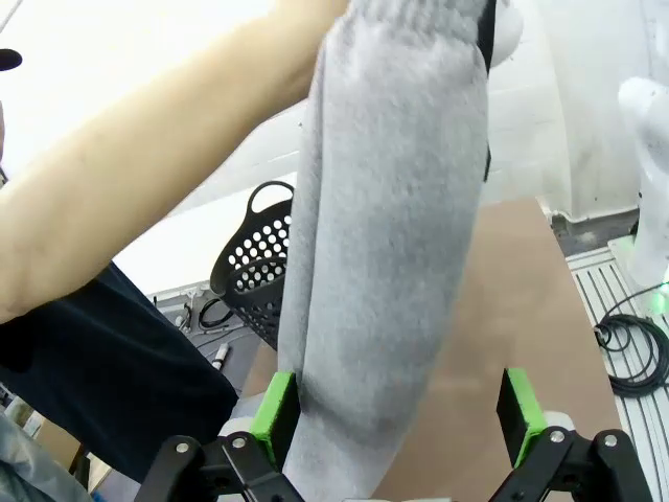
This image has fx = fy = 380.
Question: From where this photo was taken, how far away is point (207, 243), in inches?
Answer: 47.4 in

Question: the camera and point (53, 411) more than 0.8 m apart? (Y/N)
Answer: N

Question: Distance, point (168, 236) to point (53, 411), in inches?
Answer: 42.4 in

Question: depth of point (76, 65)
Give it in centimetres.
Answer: 156.5 cm

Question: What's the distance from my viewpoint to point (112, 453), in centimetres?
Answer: 46.8 cm

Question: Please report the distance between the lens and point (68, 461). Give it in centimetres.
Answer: 174.1 cm

